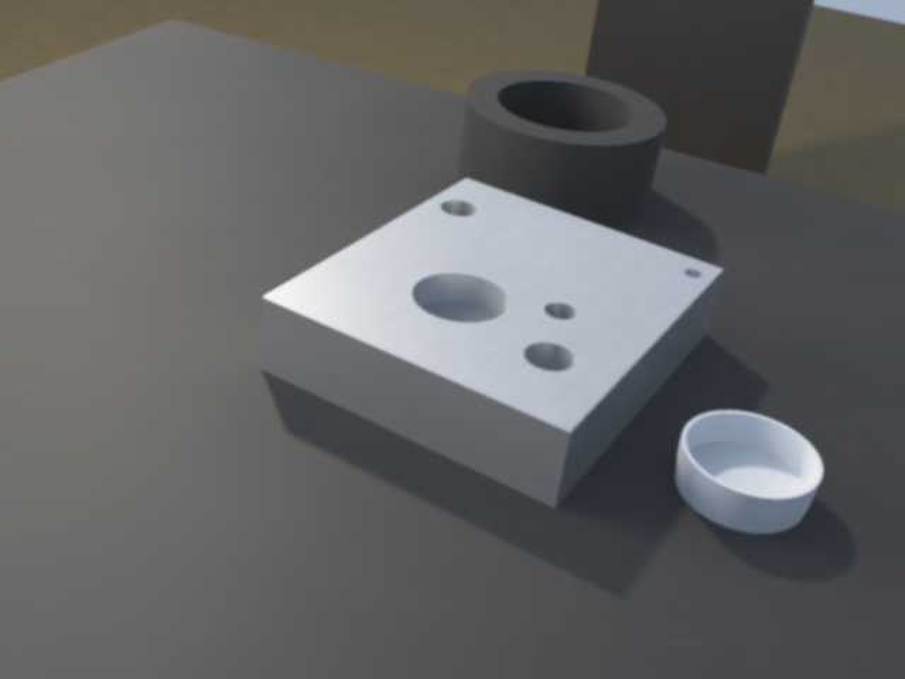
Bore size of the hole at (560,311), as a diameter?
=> 1.3 centimetres
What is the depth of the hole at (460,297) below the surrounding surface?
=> 1.4 centimetres
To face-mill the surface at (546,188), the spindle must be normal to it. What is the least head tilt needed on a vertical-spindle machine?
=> 90°
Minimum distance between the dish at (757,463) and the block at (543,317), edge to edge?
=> 2.5 centimetres
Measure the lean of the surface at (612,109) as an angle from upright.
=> 0°
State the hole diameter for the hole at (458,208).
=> 1.7 centimetres
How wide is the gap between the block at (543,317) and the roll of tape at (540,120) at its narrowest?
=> 4.0 centimetres
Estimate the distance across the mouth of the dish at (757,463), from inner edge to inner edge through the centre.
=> 4.9 centimetres
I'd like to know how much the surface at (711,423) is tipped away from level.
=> 88°
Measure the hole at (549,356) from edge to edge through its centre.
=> 2.0 centimetres
